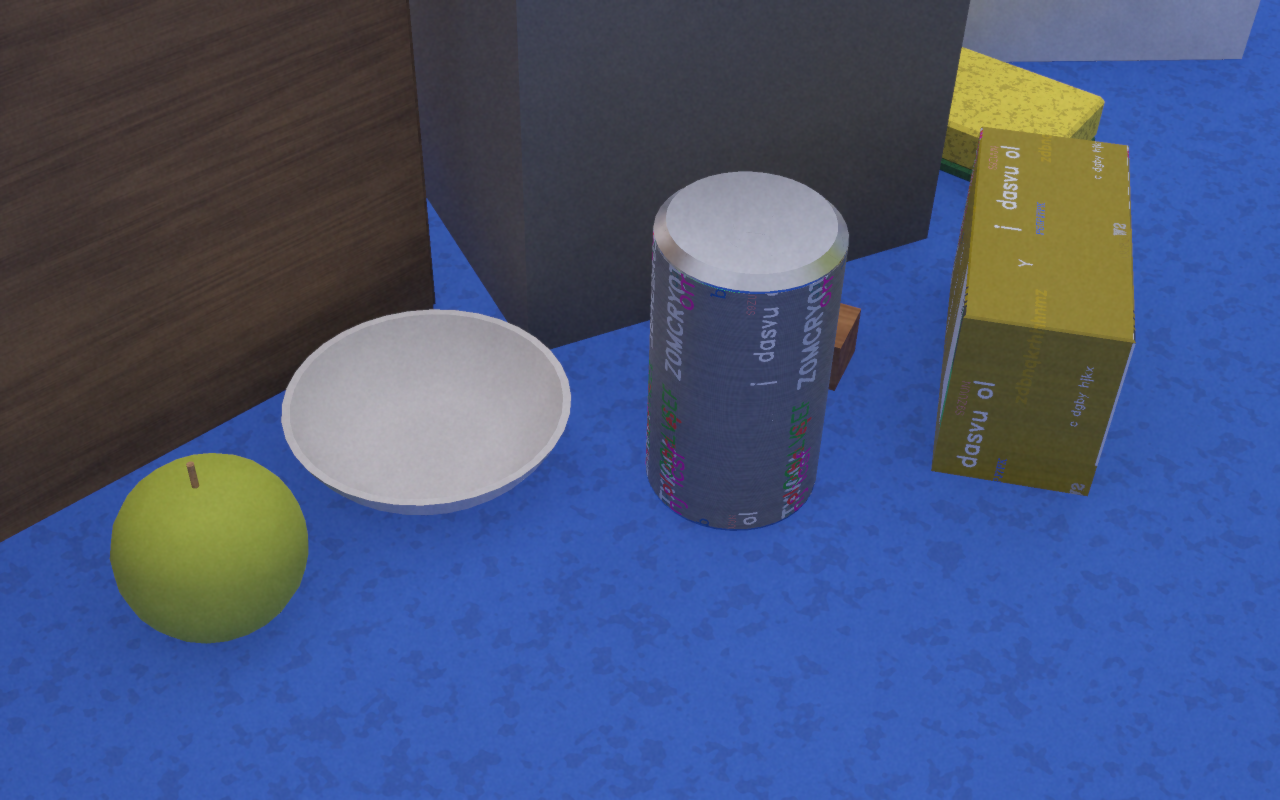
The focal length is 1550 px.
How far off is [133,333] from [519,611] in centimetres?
17.3

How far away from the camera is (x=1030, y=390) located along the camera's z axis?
571 mm

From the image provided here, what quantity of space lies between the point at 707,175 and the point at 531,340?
100 millimetres

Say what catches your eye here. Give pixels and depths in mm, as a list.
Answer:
- box [1037, 312]: 557 mm
- can [741, 347]: 517 mm

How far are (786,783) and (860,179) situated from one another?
0.933ft

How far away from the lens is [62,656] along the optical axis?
534 mm

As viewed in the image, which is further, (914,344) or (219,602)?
(914,344)

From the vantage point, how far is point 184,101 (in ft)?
1.735

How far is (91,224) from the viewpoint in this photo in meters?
0.528

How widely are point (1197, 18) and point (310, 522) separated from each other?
54.6cm

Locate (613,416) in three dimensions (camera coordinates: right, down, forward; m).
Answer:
(-0.011, 0.007, 0.628)

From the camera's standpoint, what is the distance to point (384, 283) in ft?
2.113

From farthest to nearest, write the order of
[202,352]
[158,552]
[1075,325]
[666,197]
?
[666,197]
[202,352]
[1075,325]
[158,552]

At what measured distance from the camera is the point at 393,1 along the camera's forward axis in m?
0.570

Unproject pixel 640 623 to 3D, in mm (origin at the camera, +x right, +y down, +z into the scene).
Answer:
(0, 79, 550)

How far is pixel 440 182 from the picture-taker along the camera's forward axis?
2.314 ft

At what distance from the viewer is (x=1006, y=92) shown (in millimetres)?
763

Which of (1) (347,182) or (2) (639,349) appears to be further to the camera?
(2) (639,349)
